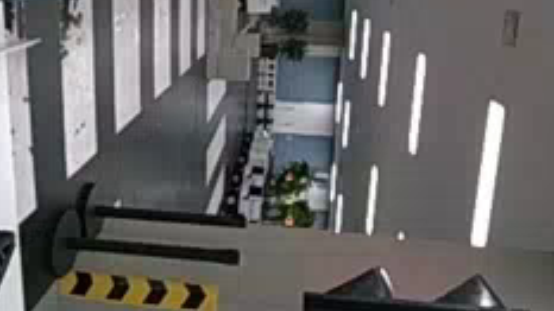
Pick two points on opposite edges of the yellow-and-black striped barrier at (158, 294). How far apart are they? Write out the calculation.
True size ≈ 78.7 cm
Opposite edges: (60, 283), (218, 301)
Size in pixels = sqrt((218 - 60)^2 + (301 - 283)^2) = 159 px
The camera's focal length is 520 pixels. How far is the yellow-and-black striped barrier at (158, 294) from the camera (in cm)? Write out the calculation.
Depth = focal length * true size / size in pixels = 520 * 78.7 / 159 = 257.4 cm
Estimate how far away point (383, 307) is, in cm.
165.3
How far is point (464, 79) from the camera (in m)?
4.686
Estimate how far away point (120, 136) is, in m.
3.369
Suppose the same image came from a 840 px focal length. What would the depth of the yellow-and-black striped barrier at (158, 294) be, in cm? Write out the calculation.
Depth = focal length * true size / size in pixels = 840 * 78.7 / 159 = 415.8 cm
